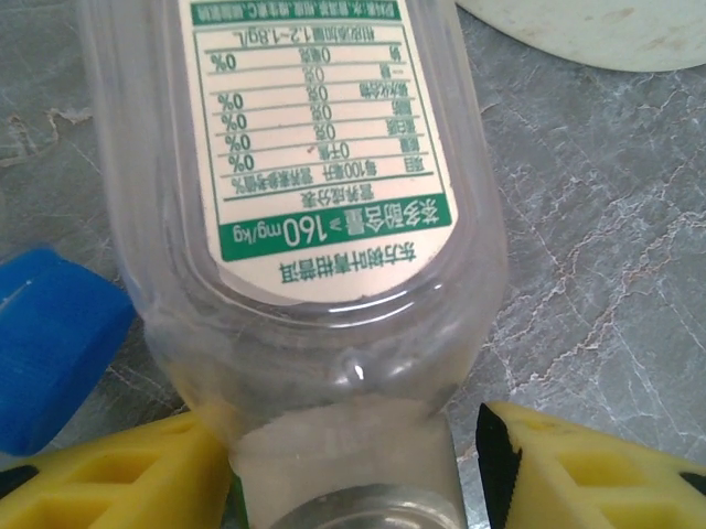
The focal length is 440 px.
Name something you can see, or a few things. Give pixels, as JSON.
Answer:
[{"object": "clear plastic bottle", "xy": [320, 165]}]

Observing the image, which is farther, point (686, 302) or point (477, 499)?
point (686, 302)

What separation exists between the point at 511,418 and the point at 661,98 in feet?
0.430

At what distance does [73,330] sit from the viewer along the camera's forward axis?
0.067m

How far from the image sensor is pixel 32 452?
69mm

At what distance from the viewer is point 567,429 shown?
0.250 feet

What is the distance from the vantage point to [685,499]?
0.056 m

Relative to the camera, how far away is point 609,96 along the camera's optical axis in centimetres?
14.0

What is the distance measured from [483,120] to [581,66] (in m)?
0.043

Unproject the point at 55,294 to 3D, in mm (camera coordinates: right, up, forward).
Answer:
(-47, -5, 69)

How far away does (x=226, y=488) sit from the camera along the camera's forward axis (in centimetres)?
8.9

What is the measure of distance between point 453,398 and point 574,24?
0.109 metres

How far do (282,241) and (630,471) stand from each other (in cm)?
6.3

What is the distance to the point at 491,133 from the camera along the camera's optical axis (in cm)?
12.8

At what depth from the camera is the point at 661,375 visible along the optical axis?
13.2 cm

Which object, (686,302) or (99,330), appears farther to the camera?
(686,302)

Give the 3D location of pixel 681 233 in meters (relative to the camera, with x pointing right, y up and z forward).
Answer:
(0.109, 0.011, 0.140)

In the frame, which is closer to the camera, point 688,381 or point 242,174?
point 242,174
